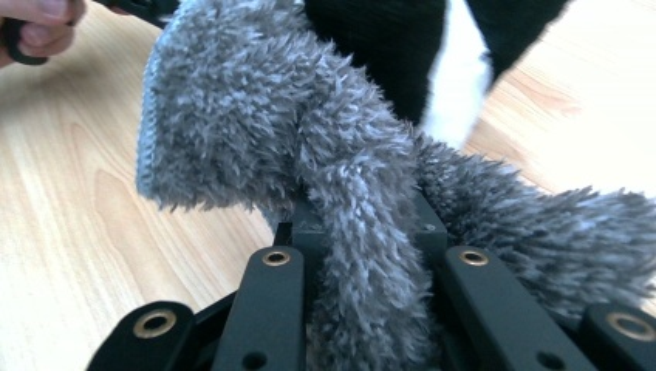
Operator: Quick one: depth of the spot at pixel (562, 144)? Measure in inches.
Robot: 8.7
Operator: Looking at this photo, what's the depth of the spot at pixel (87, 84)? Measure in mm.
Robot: 286
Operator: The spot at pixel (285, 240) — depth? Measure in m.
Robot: 0.088
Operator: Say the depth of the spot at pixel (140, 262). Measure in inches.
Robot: 7.9
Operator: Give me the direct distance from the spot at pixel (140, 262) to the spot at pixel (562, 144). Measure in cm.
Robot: 27.8
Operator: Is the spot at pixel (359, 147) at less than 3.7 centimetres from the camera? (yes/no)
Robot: no
